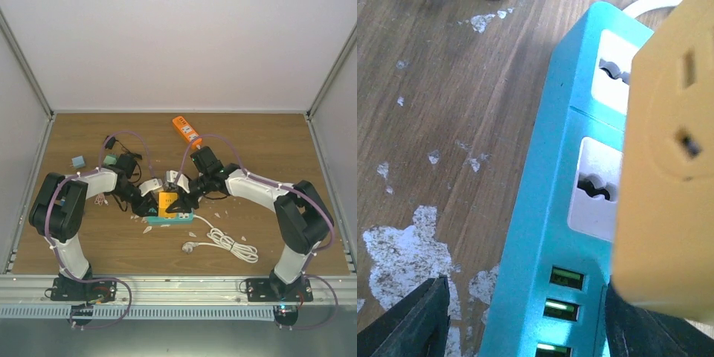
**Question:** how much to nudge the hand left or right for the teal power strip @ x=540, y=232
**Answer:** Should be 0.005 m right.

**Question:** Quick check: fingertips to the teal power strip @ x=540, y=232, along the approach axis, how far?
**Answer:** That'd be 0.008 m.

